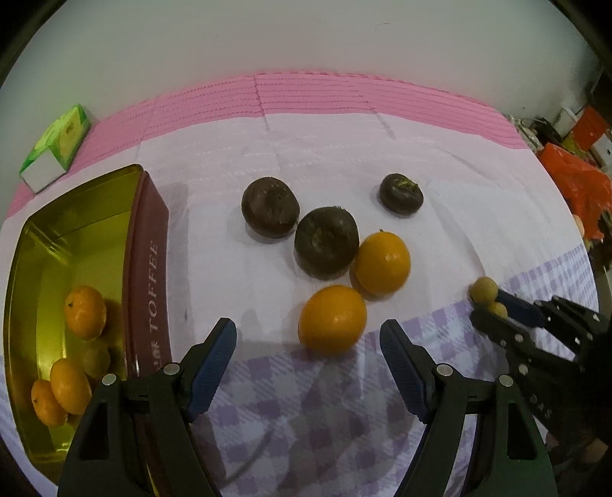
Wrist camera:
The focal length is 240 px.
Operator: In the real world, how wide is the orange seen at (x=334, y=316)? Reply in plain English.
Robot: 3.4 cm, roughly.
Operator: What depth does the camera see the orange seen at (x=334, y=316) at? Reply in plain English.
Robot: The orange seen at (x=334, y=316) sits about 11.2 cm away.
